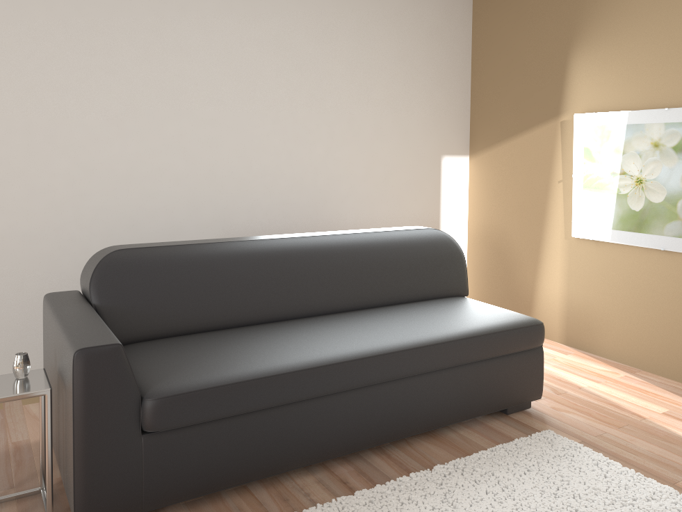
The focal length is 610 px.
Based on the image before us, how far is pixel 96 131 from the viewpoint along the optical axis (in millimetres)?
3397

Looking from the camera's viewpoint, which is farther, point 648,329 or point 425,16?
point 425,16

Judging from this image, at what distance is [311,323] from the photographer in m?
2.94

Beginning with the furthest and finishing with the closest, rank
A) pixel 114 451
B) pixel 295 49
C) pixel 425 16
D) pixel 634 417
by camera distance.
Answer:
pixel 425 16
pixel 295 49
pixel 634 417
pixel 114 451

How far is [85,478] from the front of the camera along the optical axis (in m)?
2.06

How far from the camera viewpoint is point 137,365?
7.80 feet

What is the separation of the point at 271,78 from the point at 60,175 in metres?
1.42

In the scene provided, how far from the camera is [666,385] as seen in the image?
3579 mm

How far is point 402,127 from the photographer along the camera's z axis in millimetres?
4497

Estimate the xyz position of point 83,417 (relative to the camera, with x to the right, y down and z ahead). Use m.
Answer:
(-0.82, 0.51, 2.03)

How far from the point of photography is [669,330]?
3632mm

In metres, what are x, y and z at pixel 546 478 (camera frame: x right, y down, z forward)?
(0.79, 0.85, 2.50)

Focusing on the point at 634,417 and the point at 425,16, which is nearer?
the point at 634,417

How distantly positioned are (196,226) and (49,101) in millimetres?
1096

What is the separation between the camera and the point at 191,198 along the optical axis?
375 cm

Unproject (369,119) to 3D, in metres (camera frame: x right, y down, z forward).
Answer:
(0.21, -0.98, 4.33)

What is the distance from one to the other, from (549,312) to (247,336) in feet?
8.13

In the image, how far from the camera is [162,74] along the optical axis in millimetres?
3530

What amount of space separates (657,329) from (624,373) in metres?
0.32

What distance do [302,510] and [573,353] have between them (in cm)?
244

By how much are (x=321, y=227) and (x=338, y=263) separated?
1.07 meters

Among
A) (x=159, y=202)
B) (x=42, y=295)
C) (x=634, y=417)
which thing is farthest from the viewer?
(x=159, y=202)

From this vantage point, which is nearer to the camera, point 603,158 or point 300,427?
point 300,427
